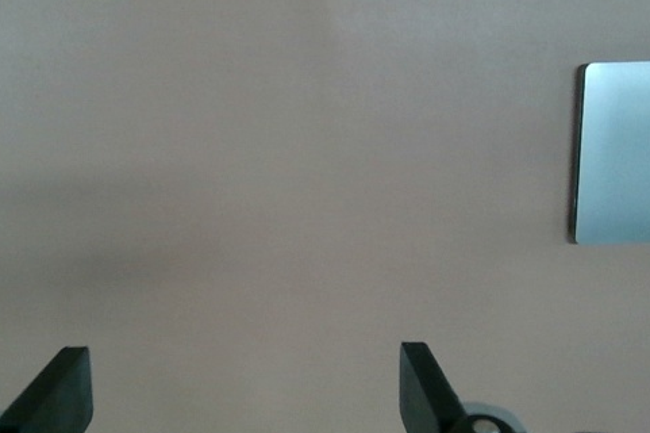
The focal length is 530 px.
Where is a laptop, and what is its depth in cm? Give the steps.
Location: (642, 135)
Edge pixels: (639, 62), (639, 241)
Size in the image = 241 - 62 = 179 px
Real size ~ 20.8 cm
Distance from the camera = focal length * real size / size in the image = 530 * 20.8 / 179 = 61.6 cm
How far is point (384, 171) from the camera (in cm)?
59.5
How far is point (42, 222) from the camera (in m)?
0.592
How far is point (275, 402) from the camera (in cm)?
63.7
